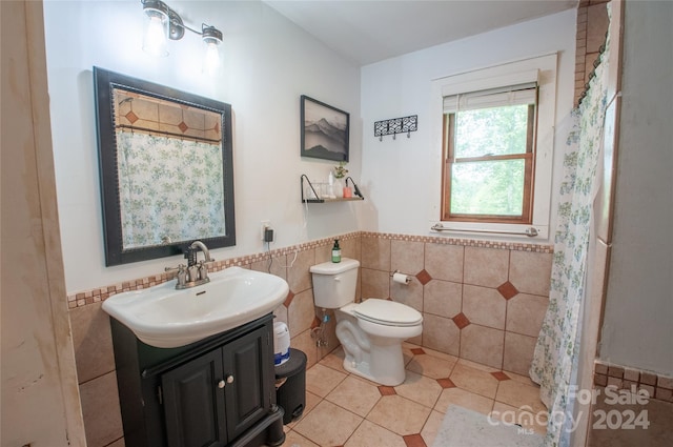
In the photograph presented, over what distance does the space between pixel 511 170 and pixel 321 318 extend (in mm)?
1785

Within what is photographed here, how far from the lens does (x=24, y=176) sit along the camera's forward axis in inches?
13.7

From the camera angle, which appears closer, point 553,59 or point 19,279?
point 19,279

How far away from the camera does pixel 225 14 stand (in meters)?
1.53

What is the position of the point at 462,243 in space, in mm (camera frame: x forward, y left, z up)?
(2242, -973, -155)

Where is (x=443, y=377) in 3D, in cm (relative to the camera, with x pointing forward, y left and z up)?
(209, -77, -111)

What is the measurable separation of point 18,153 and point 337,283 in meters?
1.88

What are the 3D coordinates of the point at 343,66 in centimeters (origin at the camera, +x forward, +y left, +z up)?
(242, -6, 131)

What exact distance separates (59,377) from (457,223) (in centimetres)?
227

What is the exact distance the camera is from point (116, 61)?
114 cm

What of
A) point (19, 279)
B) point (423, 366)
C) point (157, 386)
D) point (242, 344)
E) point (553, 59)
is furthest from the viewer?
point (423, 366)

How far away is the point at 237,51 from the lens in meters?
1.60

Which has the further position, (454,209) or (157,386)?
(454,209)

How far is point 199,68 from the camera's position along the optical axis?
142 centimetres

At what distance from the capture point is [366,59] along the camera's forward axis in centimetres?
247

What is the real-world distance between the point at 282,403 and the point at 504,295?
1679 millimetres

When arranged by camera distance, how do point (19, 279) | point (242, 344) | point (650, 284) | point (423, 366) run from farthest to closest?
point (423, 366) > point (242, 344) > point (650, 284) > point (19, 279)

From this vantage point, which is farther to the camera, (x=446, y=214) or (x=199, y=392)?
(x=446, y=214)

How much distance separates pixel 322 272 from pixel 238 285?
76cm

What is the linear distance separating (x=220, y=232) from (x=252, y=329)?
1.76 feet

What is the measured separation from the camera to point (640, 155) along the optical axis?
1.62ft

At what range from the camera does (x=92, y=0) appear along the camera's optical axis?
107cm

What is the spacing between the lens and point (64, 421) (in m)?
0.40
